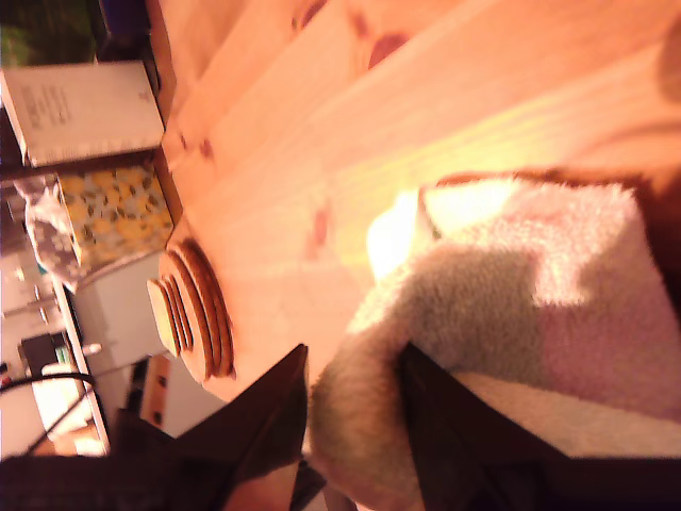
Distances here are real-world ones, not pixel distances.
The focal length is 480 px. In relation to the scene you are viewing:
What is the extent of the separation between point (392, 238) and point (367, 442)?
0.500 ft

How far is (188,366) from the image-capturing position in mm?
679

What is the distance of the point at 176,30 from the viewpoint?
49.9 centimetres

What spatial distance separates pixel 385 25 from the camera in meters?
0.237

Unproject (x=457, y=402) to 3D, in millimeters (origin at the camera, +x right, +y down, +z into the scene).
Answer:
(22, 29, 97)

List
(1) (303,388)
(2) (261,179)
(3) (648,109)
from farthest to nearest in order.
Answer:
(2) (261,179) → (3) (648,109) → (1) (303,388)

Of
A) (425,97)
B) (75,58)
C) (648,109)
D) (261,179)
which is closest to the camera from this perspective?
(648,109)

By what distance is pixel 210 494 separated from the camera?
0.212 ft

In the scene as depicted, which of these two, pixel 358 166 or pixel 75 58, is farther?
pixel 75 58

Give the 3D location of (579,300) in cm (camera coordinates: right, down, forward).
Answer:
(6.9, 1.4, 14.5)

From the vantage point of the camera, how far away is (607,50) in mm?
153

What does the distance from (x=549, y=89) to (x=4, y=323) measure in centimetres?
256.0

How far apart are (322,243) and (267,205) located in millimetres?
90

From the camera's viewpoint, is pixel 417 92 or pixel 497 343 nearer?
pixel 497 343

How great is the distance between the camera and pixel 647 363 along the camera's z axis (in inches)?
5.70

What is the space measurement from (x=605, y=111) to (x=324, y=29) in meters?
0.179

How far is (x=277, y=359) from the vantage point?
485 mm

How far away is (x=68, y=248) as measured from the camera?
747 mm

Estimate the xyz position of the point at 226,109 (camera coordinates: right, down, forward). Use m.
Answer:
(-0.109, -0.132, 0.438)

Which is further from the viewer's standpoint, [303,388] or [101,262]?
[101,262]

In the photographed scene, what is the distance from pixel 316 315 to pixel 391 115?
0.186 metres

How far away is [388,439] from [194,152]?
0.496 metres

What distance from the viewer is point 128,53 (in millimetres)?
593
